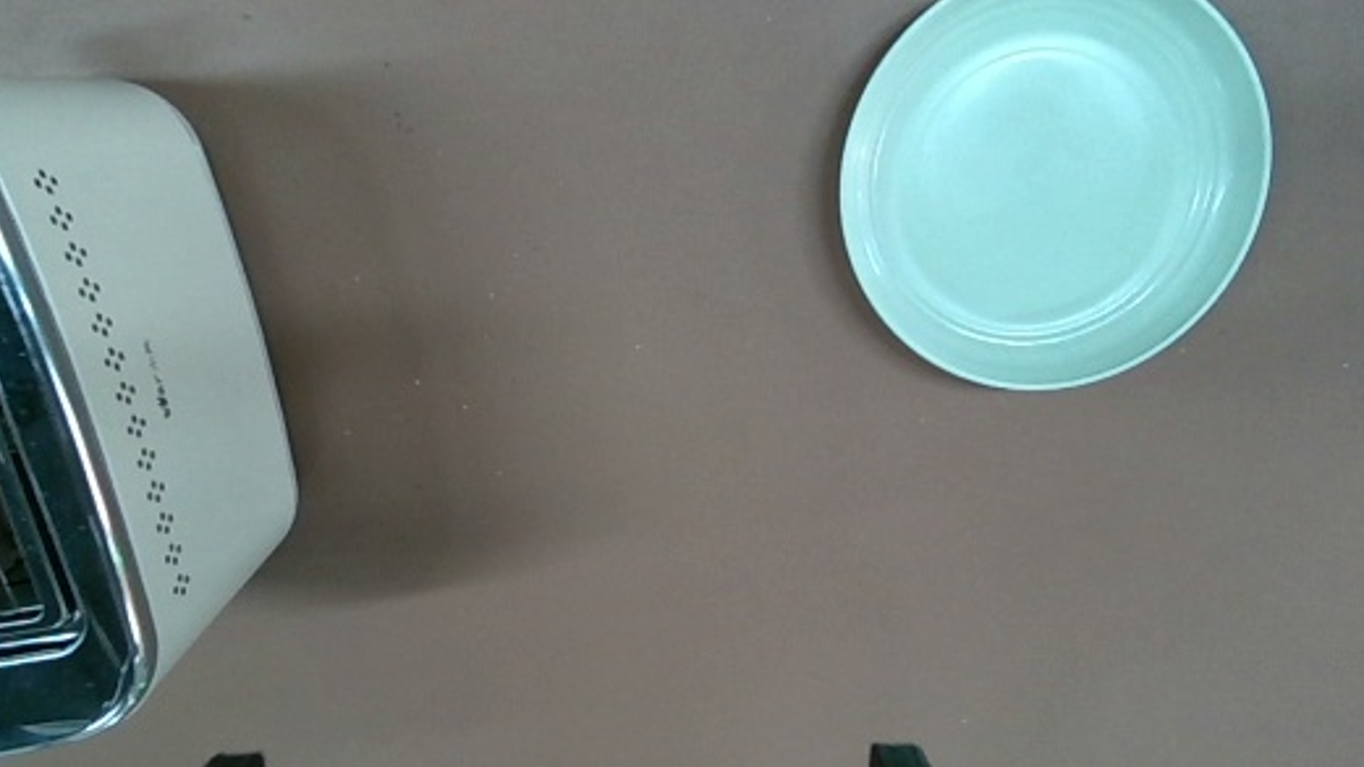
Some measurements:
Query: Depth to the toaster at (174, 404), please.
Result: I'd say 0.405 m.
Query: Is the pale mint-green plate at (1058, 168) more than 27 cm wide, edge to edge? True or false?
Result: False
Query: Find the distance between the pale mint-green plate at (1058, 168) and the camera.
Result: The camera is 0.484 m from the pale mint-green plate at (1058, 168).
